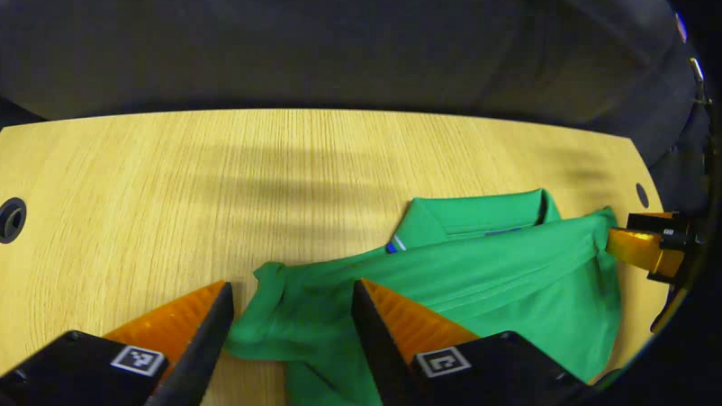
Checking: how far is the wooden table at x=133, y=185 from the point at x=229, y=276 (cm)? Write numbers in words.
ten centimetres
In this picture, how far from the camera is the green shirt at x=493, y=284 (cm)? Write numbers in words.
seventeen centimetres
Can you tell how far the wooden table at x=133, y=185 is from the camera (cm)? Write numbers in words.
sixteen centimetres
